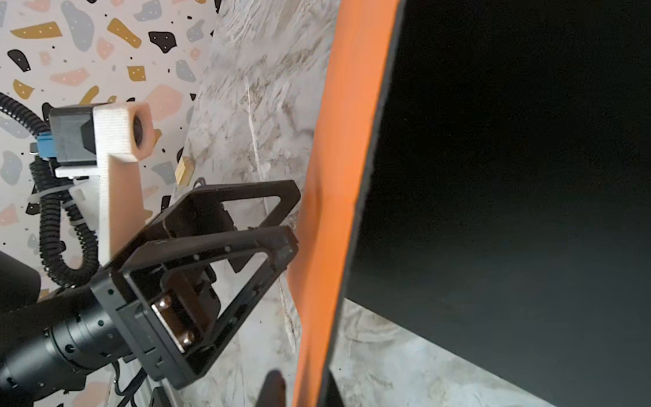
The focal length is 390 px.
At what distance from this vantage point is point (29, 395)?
244mm

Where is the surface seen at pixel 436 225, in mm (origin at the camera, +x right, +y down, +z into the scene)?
(64, 11, 234)

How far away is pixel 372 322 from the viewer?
0.870 feet

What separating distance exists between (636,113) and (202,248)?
0.654 feet

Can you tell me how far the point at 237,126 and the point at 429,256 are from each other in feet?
0.980

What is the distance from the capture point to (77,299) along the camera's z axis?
22.5cm

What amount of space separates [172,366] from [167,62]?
1.754ft

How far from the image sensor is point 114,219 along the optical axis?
0.209m

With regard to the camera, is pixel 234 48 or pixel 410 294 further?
pixel 234 48

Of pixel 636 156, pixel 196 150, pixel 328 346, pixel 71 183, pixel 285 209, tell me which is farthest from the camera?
pixel 196 150

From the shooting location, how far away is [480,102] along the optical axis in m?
0.222

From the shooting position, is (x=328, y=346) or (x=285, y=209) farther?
(x=285, y=209)

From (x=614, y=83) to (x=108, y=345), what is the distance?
289 millimetres

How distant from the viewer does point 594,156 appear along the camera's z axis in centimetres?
18.0

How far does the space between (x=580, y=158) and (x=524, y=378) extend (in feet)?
0.320

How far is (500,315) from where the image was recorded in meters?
0.202

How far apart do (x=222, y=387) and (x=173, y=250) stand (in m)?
0.262

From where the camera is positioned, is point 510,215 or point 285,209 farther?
point 285,209

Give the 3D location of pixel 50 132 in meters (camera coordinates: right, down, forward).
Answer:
(-0.157, -0.038, 0.208)

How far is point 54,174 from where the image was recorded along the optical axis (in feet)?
0.708

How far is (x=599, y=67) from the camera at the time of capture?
18.1 cm

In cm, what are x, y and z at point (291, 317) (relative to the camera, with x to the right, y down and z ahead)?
(-3.0, 8.7, 32.8)

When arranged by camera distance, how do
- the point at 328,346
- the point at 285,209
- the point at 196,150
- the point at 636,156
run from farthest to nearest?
the point at 196,150
the point at 285,209
the point at 636,156
the point at 328,346
